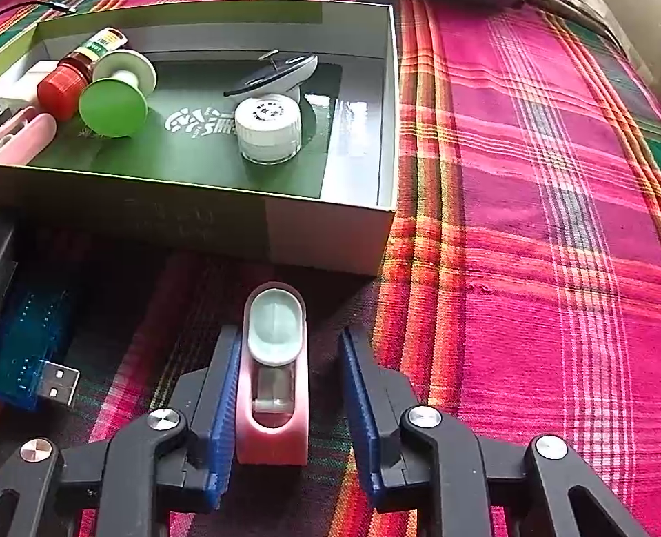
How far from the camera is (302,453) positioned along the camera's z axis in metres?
0.103

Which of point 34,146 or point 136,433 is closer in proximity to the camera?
point 136,433

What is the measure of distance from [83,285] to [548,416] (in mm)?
169

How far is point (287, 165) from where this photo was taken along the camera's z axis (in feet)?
0.566

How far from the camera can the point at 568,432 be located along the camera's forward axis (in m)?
0.117

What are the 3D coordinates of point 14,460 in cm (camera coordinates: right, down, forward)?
(-5.8, 3.9, 5.8)

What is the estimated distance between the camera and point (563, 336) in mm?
137

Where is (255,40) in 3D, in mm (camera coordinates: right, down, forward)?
(-41, -131, 216)

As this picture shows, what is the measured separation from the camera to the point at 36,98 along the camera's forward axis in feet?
0.572

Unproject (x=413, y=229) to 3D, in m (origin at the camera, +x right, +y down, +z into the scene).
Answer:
(0.032, -0.015, 0.159)

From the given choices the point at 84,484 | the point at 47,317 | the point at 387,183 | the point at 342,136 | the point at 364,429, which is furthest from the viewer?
the point at 342,136

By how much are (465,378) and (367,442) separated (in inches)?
2.31

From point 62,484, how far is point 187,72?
21.8 cm

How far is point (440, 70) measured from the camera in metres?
0.229

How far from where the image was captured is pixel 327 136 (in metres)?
0.184

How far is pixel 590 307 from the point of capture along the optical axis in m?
0.143

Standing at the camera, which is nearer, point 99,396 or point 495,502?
point 495,502

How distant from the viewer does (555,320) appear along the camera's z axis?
141 millimetres

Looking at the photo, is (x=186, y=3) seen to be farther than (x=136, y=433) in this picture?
Yes

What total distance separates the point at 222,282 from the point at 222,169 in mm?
55

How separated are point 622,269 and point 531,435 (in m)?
0.090

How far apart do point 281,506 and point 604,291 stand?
0.143 meters

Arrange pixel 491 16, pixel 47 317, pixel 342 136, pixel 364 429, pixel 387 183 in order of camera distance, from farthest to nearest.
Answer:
pixel 491 16 → pixel 342 136 → pixel 387 183 → pixel 47 317 → pixel 364 429
